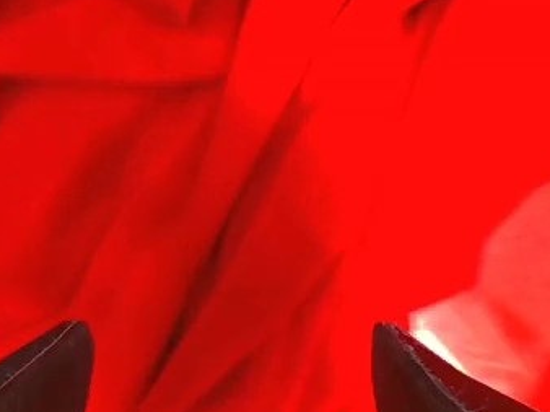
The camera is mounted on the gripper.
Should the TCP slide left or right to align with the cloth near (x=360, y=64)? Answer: right
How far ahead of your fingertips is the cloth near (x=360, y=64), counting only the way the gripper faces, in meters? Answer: 0.099 meters
